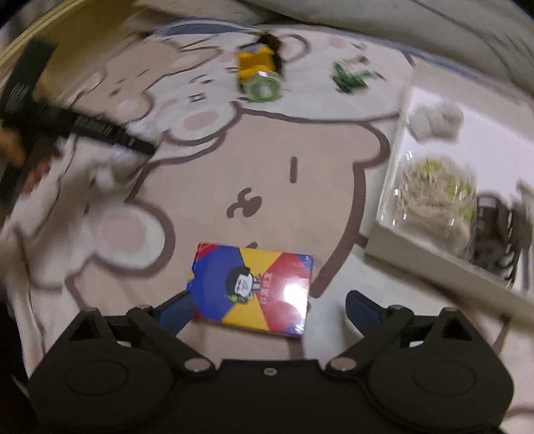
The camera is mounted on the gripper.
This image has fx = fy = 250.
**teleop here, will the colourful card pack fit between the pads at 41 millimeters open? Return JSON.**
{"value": false}

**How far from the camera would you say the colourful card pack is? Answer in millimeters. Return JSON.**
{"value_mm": 173}

